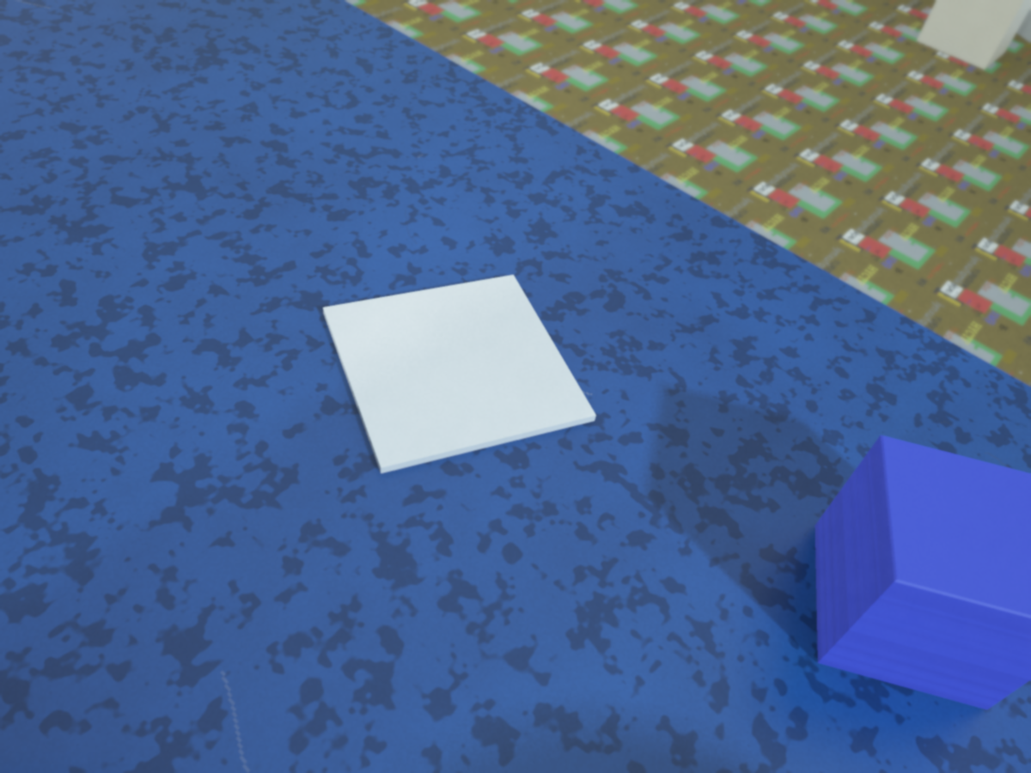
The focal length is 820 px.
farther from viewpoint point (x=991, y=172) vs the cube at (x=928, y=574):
Point (x=991, y=172).
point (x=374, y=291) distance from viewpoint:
0.233 m.
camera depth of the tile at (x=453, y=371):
0.213 m.
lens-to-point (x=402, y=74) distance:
0.318 m.
